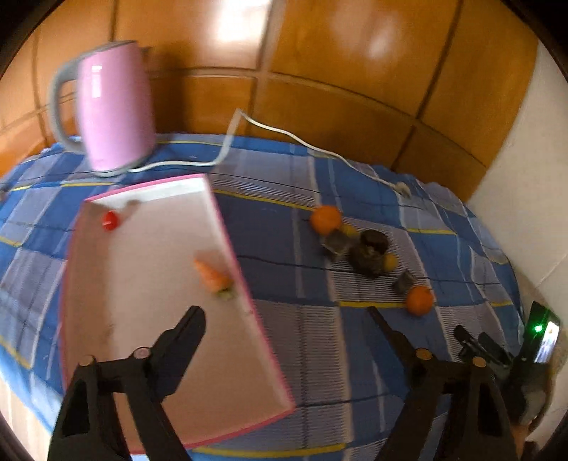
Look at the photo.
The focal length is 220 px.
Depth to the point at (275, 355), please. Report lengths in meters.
0.181 meters

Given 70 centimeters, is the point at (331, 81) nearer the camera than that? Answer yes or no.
Yes

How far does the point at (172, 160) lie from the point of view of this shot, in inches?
13.3 inches

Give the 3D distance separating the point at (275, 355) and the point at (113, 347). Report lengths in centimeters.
15.7 centimeters

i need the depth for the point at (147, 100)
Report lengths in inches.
10.3 inches

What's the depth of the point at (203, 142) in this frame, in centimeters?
39.5 centimeters

